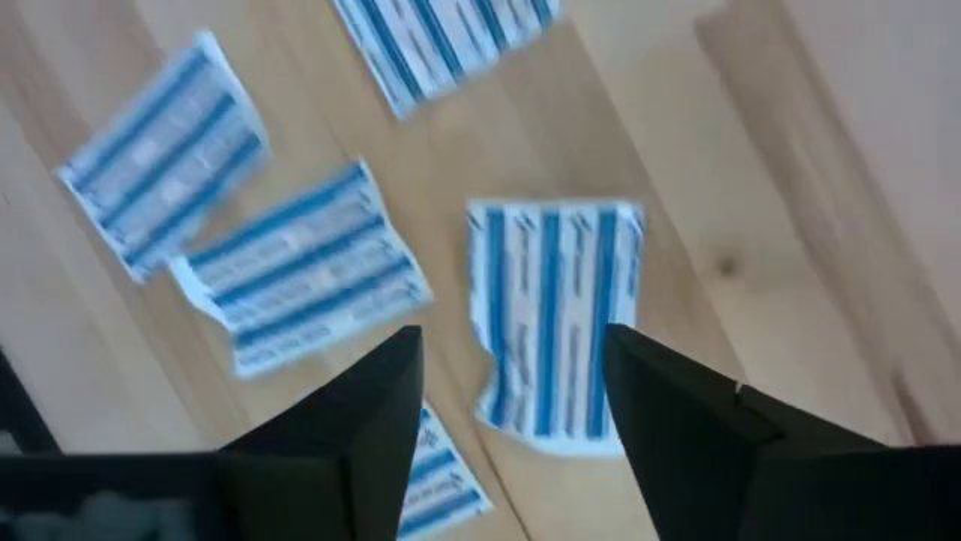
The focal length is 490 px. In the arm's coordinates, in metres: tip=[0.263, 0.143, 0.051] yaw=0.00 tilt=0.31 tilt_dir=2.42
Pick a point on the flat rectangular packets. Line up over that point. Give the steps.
Flat rectangular packets: at (556, 325)
Going straight down, the gripper lands at: (551, 299)
Offset right in the picture ≈ 0.002 m
Offset up in the picture ≈ -0.009 m
Picture right, in the arm's axes = (cos(yaw), sin(yaw)) = (cos(0.00), sin(0.00)) = (1.000, 0.000)
Picture up, in the arm's axes = (-sin(yaw), cos(yaw)) = (0.000, 1.000)
Move = offset right * picture right + offset up * picture up = 0.002 * (1.000, 0.000) + (-0.009) * (0.000, 1.000) = (0.002, -0.009) m
New position = tip + move = (0.263, 0.143) + (0.002, -0.009) = (0.265, 0.134) m
Length of the move = sqrt(0.002^2 + (-0.009)^2) = 0.009 m
Lined up before moving (within 0.02 m)? 0.009 < 0.02, so yes
